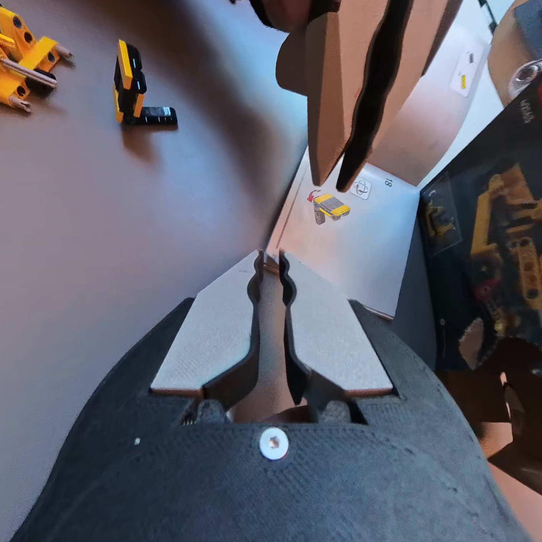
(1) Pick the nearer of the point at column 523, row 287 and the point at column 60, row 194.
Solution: the point at column 523, row 287
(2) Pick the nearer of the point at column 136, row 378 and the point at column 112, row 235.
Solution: the point at column 136, row 378
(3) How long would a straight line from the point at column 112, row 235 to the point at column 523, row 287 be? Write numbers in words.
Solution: nine inches
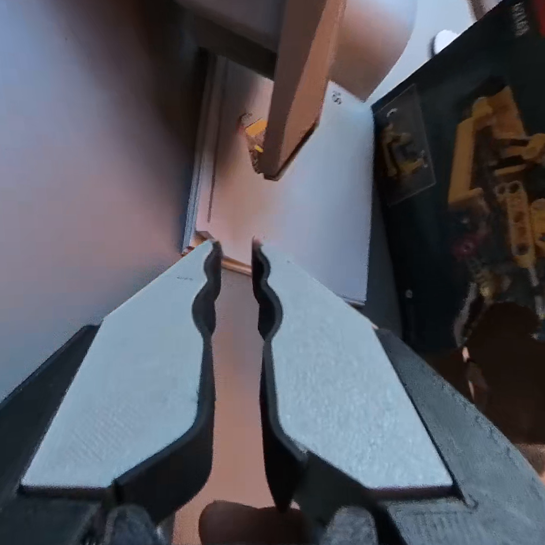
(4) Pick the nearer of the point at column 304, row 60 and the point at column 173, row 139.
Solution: the point at column 304, row 60
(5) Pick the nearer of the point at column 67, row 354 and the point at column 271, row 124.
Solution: the point at column 67, row 354
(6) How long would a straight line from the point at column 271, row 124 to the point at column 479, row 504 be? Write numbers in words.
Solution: five inches
